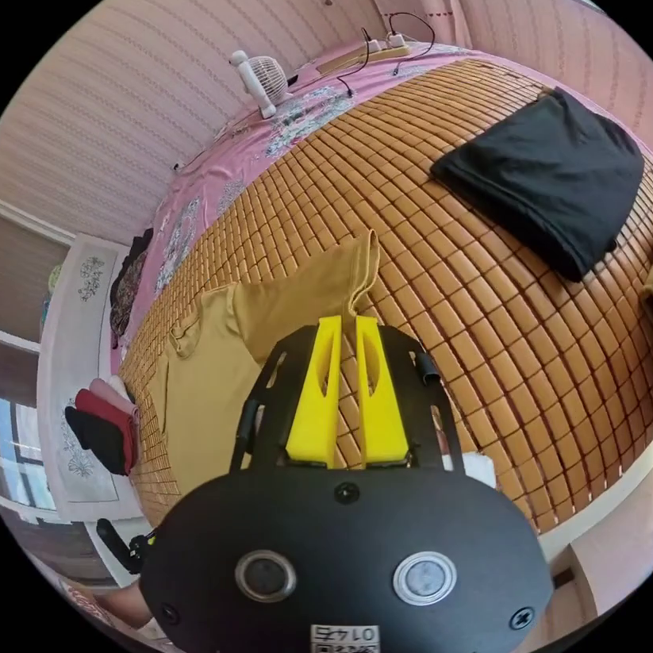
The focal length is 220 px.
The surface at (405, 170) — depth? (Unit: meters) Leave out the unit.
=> 0.239
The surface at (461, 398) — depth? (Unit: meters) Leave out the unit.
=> 0.168
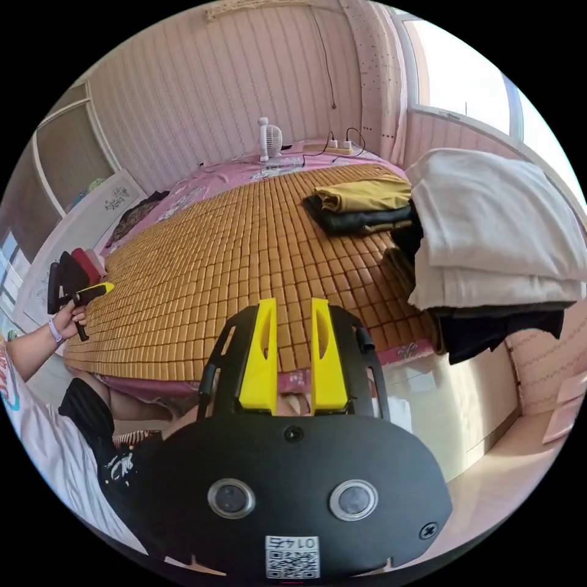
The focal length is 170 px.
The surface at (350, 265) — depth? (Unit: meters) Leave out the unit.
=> 0.290
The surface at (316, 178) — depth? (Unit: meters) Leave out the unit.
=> 0.535
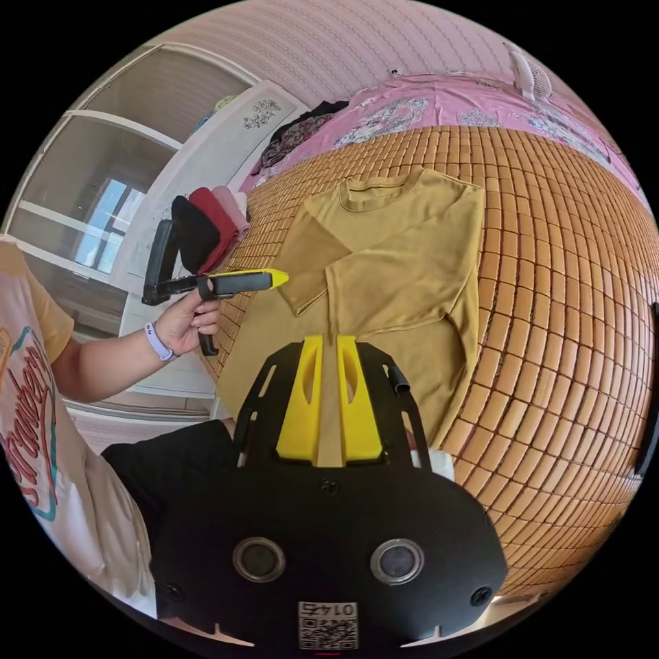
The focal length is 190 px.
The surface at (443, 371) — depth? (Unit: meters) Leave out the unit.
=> 0.166
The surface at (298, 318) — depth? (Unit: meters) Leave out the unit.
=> 0.298
